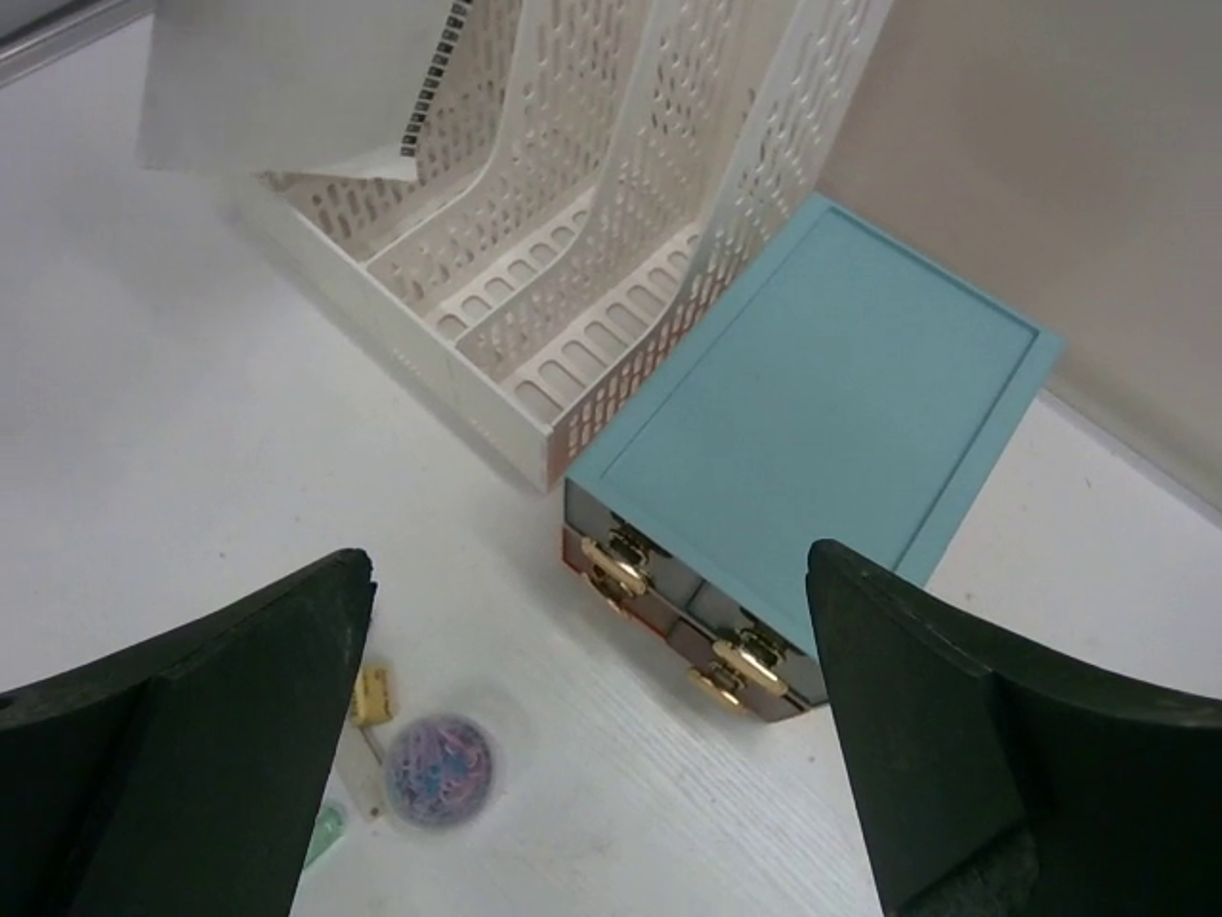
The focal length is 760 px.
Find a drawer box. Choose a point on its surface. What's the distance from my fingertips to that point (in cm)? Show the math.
Where the fingertips would meet: pixel (588, 561), depth ≈ 14.9 cm
Drawer box: pixel (842, 402), depth ≈ 37.7 cm
Forward = object depth − fingertip depth = 37.7 − 14.9 = 22.8 cm
Right of the fingertips ≈ 11.9 cm
Down from the fingertips ≈ -5.0 cm
Total distance = √(forward² + right² + down²) = √(22.8² + 11.9² + (-5.0)²) = 26.2 cm
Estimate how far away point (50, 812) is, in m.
0.066
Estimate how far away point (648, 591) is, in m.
0.406
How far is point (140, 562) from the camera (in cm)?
46.4
